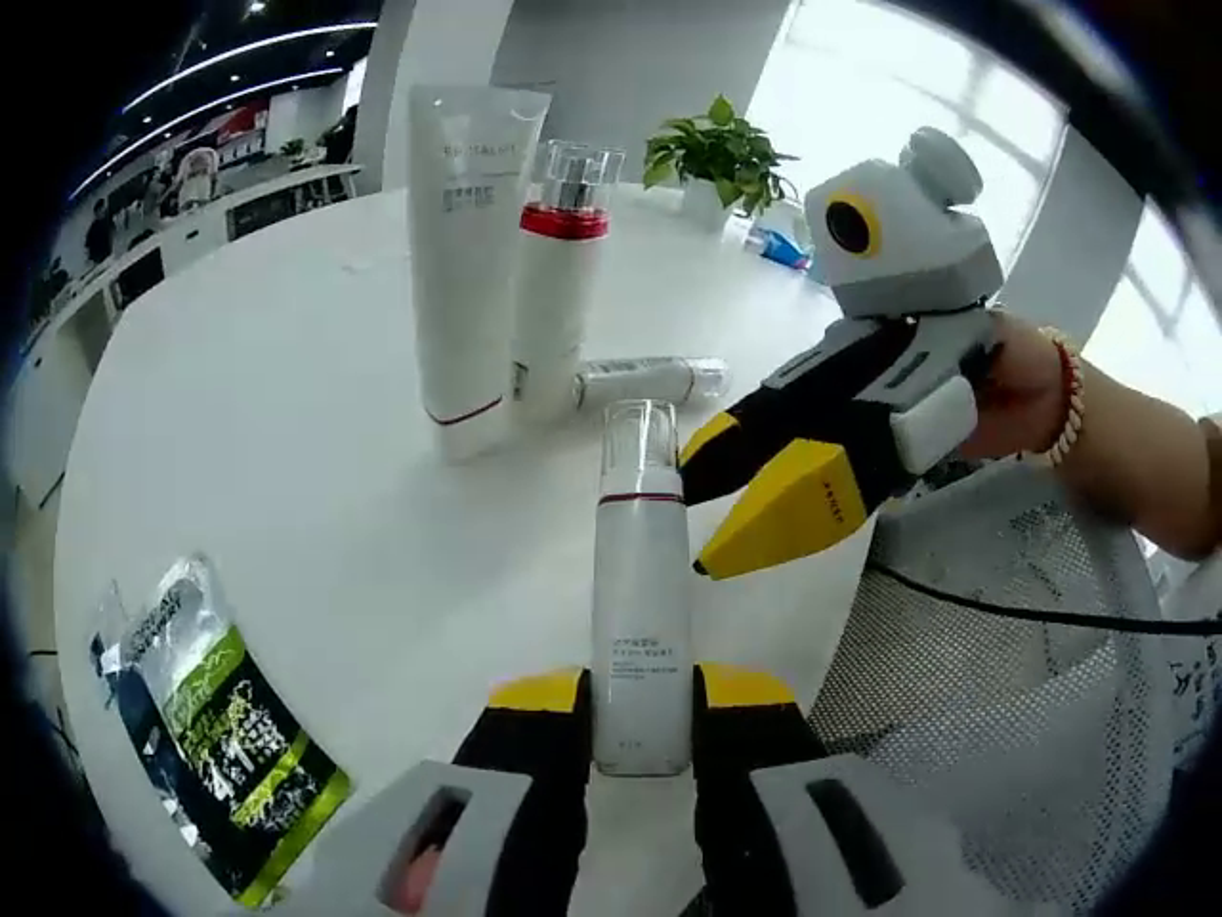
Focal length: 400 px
the taller white bottle at (548,297) to the white squeeze tube at (466,249) straight line: 57 mm.
width of the white slim pump bottle at (642,631): 27 mm.
camera range to the white squeeze tube: 128 mm.
closest to lens, the taller white bottle at (548,297) or the white slim pump bottle at (642,631): The white slim pump bottle.
